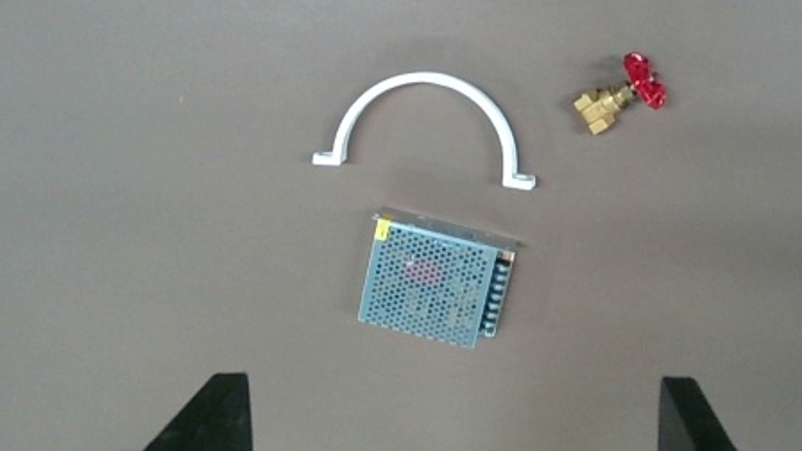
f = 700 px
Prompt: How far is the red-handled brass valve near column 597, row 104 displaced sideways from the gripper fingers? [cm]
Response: 9.4 centimeters to the right

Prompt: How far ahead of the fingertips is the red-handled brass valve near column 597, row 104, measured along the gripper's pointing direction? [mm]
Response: 435 millimeters

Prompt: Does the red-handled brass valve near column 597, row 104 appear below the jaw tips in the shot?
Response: no

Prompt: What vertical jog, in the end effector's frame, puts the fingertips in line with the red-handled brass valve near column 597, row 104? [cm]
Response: 6.5 centimeters up

